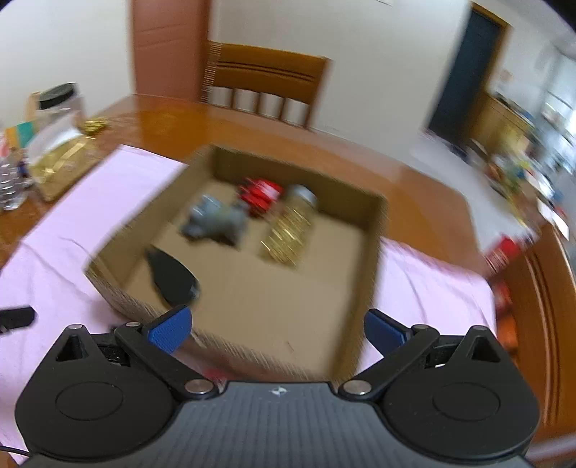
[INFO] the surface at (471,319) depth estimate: 300 millimetres
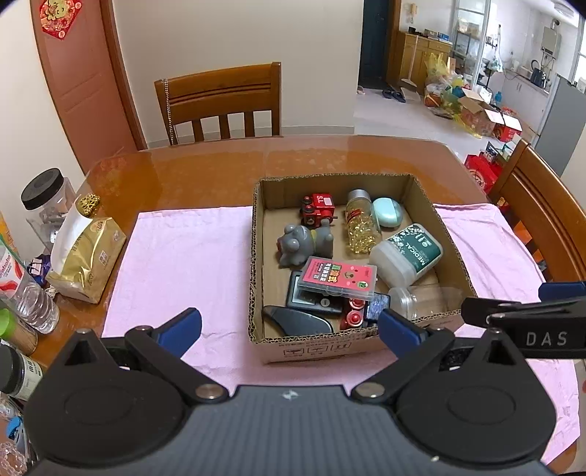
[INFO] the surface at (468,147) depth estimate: 2152 millimetres
